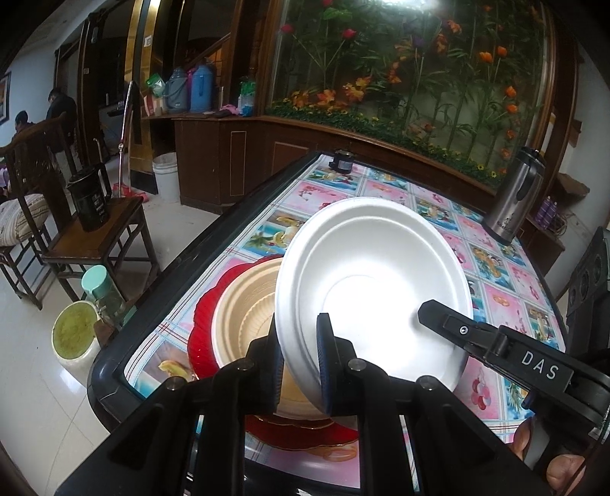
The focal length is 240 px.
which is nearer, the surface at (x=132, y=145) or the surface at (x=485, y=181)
The surface at (x=485, y=181)
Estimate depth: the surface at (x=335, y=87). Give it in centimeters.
108.7cm
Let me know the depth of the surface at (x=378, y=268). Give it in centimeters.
15.4cm
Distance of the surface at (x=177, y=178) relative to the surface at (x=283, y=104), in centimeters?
97.0cm
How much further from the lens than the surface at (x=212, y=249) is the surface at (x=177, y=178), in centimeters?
125.3cm
